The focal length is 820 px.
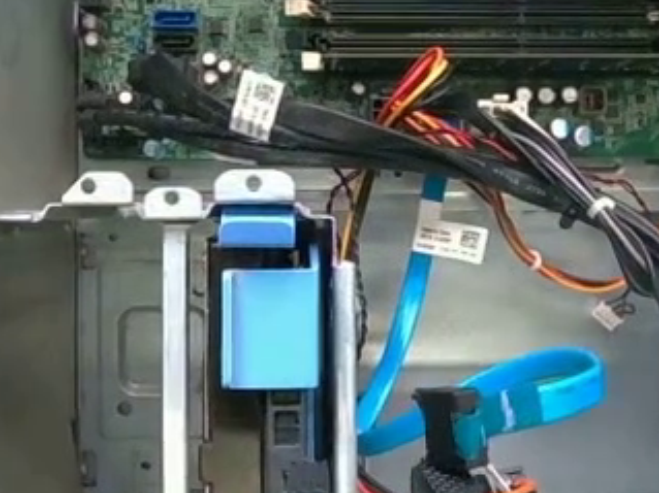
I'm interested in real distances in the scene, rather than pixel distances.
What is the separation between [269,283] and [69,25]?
17.1 cm

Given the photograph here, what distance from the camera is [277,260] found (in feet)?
0.611

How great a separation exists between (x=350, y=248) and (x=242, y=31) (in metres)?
0.104

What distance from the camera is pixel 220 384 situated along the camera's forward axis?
0.187m

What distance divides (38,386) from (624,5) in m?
0.259

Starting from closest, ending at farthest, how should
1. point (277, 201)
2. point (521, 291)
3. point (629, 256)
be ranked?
point (277, 201), point (629, 256), point (521, 291)

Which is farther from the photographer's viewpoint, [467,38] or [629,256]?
[467,38]

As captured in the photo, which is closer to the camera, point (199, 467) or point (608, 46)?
point (199, 467)

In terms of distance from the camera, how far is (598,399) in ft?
0.667

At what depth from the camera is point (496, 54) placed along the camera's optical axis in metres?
0.288

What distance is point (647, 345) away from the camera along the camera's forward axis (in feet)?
1.131

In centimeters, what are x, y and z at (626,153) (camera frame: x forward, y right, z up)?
(32.5, 11.8, 3.7)

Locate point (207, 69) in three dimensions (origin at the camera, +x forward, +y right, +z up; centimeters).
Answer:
(31.5, -4.7, 6.9)

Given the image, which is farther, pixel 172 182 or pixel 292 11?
pixel 172 182

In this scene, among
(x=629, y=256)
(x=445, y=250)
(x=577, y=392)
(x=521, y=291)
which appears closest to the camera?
(x=577, y=392)

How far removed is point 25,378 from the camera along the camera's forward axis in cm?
26.7

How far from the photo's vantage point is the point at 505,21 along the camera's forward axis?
31.1 centimetres

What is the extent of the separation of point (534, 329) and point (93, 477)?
19.0 centimetres

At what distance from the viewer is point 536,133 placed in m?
0.274

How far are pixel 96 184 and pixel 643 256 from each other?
170 millimetres

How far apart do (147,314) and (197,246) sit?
15.5 cm

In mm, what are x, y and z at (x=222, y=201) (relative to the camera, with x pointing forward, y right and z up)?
(180, -24, 10)

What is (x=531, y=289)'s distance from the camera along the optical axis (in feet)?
1.124
